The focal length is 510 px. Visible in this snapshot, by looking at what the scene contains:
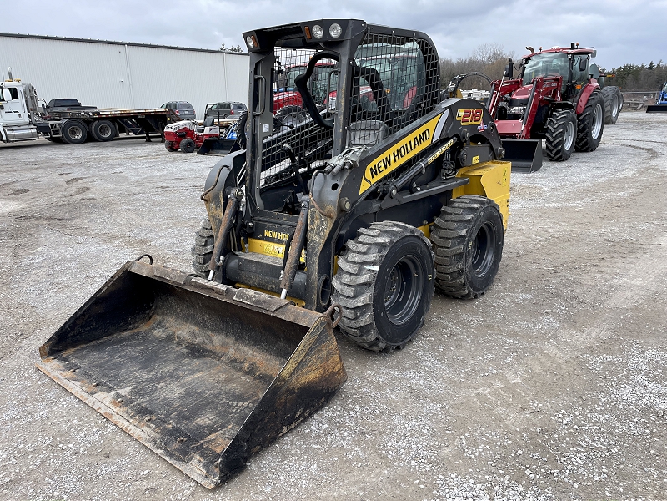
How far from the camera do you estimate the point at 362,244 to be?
3500mm

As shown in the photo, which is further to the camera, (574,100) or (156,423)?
(574,100)

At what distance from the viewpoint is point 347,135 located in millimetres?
3717

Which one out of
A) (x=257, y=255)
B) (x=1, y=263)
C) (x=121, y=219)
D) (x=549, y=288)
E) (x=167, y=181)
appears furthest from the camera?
(x=167, y=181)

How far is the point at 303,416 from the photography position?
9.71ft

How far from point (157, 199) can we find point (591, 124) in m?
11.0

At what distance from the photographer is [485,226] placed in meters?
4.87

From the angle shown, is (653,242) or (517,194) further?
(517,194)

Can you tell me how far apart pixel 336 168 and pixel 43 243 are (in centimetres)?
544

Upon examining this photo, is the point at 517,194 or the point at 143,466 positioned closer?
the point at 143,466

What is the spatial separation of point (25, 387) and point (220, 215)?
1.79 metres

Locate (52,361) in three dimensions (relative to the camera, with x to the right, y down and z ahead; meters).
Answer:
(-1.96, 0.78, 3.57)

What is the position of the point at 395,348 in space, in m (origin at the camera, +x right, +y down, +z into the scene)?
(0.46, 0.72, 3.77)

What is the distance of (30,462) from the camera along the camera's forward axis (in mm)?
2717

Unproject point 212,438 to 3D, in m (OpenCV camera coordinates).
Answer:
(-0.65, 1.01, 2.74)

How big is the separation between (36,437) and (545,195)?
8.63 meters

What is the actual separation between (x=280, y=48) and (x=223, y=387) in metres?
2.59

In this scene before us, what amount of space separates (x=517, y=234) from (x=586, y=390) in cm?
395

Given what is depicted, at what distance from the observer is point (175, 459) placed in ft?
8.54

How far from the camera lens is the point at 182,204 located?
9.23 meters

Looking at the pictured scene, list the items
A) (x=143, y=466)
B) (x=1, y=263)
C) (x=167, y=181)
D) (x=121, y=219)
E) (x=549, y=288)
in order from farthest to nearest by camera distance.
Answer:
(x=167, y=181) > (x=121, y=219) > (x=1, y=263) > (x=549, y=288) > (x=143, y=466)

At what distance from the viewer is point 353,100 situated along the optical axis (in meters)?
3.77

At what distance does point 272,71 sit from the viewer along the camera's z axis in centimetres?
407
